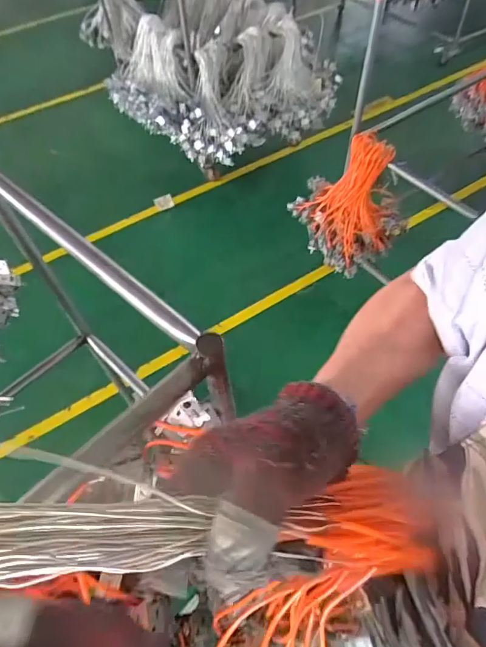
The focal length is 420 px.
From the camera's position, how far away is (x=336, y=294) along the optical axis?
1.703 metres

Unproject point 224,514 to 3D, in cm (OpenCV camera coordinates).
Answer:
(-1.0, 10.3, 22.8)

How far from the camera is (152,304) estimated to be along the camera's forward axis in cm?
43.1

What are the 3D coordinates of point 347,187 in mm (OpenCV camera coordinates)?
(335, -436, 1352)

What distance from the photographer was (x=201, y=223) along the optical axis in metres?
1.910

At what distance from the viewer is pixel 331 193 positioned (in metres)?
1.397

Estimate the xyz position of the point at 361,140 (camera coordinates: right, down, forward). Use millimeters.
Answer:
(364, -565, 1304)

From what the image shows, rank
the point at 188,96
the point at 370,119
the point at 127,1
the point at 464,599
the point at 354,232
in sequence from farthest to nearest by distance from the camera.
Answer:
the point at 370,119 → the point at 127,1 → the point at 188,96 → the point at 354,232 → the point at 464,599

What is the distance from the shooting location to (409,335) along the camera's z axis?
33.9 cm

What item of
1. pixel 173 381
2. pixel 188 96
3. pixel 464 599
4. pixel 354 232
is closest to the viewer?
pixel 464 599

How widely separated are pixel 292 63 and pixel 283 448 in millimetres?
2067

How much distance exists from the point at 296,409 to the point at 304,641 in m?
0.312

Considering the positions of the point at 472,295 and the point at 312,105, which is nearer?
the point at 472,295

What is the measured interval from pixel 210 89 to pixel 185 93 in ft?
0.344

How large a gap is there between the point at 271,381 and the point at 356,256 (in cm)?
62.0

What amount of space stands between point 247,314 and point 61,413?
2.465ft

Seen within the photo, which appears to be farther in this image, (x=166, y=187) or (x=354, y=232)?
(x=166, y=187)

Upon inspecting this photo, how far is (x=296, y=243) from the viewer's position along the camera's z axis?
1.879 meters

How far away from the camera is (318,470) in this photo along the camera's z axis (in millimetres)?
246

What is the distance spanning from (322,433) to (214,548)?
90 millimetres

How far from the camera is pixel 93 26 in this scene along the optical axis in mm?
2224

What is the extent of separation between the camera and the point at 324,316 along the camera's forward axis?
169.5 cm

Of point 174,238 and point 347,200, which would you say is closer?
point 347,200
